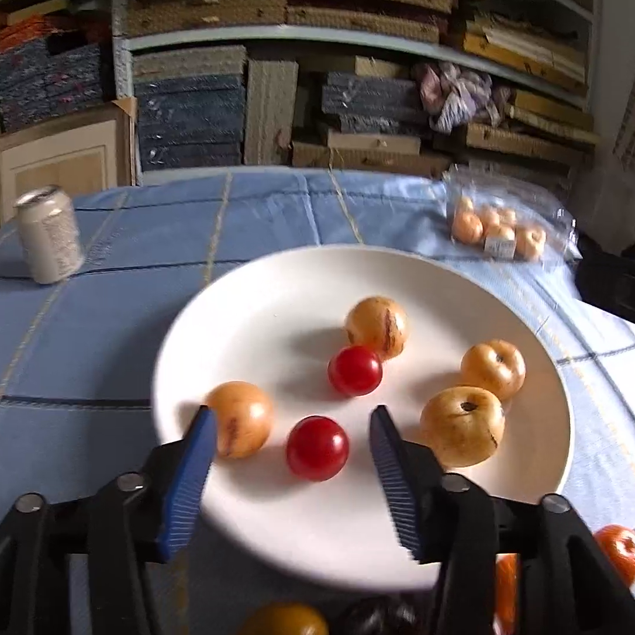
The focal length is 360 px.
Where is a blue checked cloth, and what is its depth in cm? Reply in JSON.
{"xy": [17, 387], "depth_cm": 20.8}
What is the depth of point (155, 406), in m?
0.168
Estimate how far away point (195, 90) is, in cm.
100.8
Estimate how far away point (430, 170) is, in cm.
121.5
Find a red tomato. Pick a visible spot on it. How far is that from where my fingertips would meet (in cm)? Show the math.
Where the fingertips would meet: at (293, 415), depth ≈ 13.1 cm
Red tomato: at (316, 445), depth ≈ 16.0 cm
Ahead = object depth - fingertip depth = 16.0 - 13.1 = 2.9 cm
Right of the fingertips ≈ 1.1 cm
Down from the fingertips ≈ 2.2 cm
Straight-line distance = √(ahead² + right² + down²) = √(2.9² + 1.1² + 2.2²) = 3.8 cm
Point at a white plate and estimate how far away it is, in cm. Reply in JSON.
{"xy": [268, 323], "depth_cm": 25.8}
